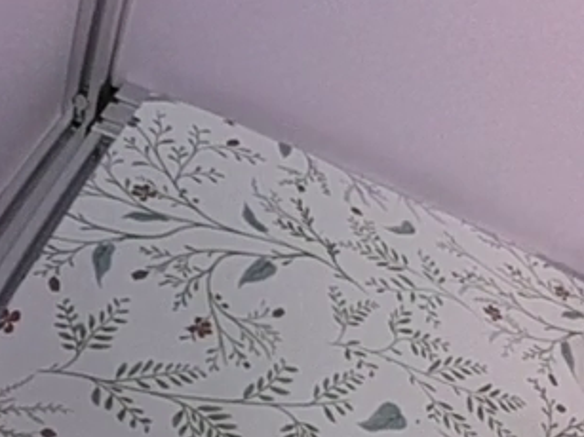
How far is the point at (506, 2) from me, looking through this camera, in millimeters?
It's about 425 mm away.
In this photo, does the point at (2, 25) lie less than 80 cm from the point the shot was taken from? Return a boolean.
true
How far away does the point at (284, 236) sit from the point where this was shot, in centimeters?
43.1 cm or so.
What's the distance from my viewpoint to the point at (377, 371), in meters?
It's 0.379 m away.
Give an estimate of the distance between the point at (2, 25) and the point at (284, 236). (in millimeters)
It's about 222 mm.
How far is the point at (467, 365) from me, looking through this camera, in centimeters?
Around 41.0 cm.
